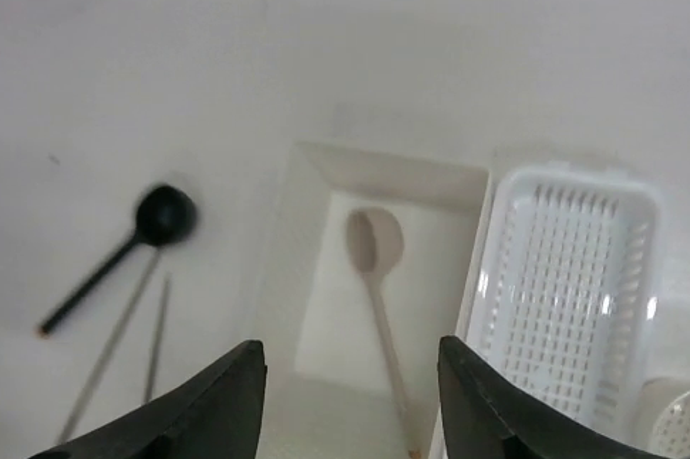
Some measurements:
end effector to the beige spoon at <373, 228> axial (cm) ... 21
